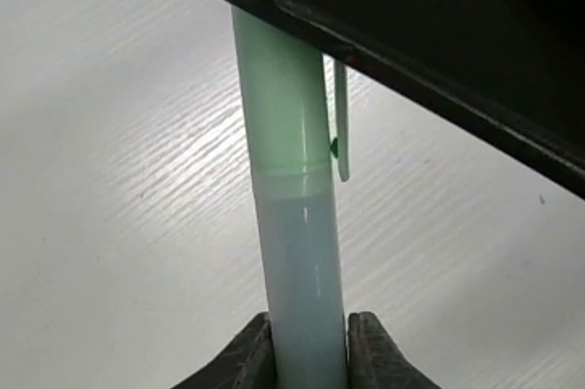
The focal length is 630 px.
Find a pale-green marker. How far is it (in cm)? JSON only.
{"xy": [280, 66], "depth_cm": 9.9}
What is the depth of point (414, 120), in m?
0.336
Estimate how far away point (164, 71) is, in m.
0.322
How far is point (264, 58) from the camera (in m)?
0.099
